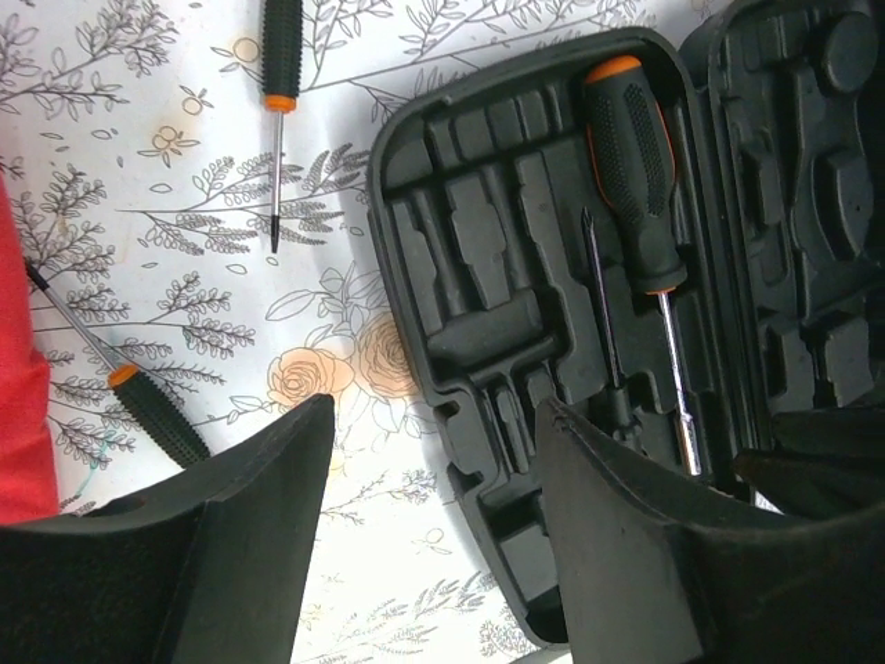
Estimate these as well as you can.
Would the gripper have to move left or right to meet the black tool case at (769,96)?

Right

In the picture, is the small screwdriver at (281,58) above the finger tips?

Yes

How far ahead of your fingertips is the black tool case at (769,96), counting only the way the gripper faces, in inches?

7 in

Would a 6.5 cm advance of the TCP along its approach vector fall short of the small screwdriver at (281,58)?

Yes

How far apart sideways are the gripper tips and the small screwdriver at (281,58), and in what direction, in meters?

Left 0.05 m

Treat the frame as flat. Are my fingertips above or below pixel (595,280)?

Below

